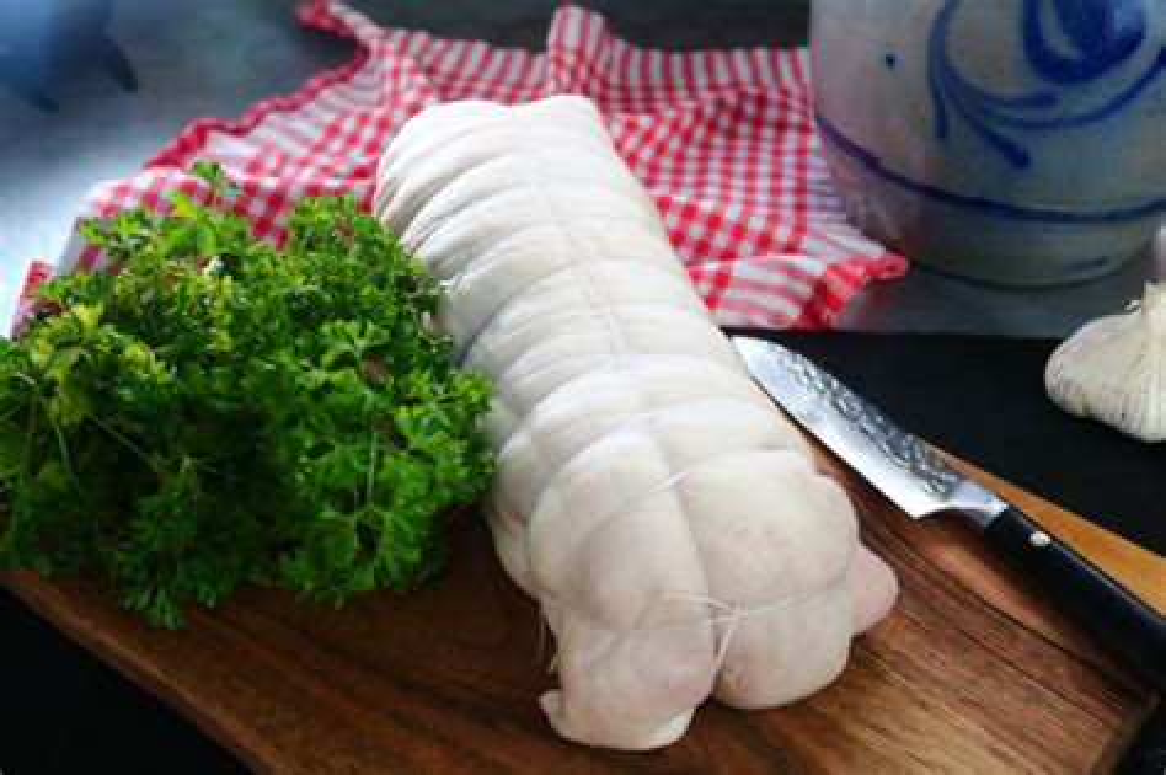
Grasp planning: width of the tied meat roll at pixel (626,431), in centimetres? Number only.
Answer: 10.3
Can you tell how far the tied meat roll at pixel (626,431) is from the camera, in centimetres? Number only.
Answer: 72.4
